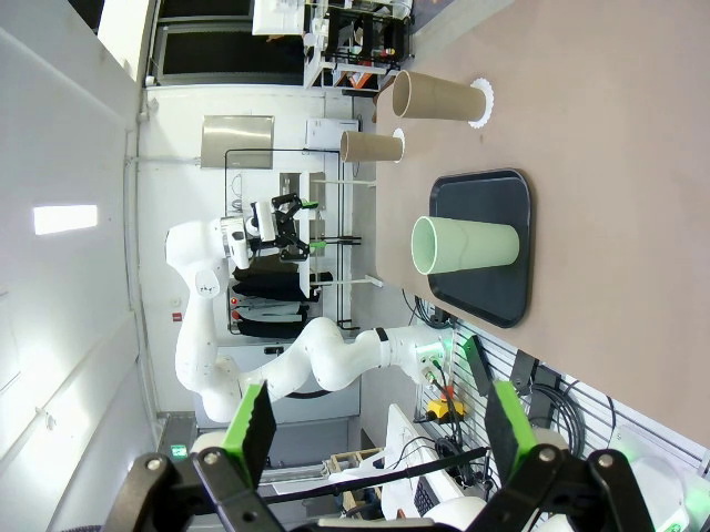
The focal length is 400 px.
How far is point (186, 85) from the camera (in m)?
3.91
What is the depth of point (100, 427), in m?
2.75
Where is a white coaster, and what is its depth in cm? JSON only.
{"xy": [482, 83], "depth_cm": 66.0}
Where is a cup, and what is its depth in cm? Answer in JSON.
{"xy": [447, 244], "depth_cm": 55.1}
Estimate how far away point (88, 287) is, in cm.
284.4
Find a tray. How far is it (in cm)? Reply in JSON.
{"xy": [494, 196], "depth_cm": 66.0}
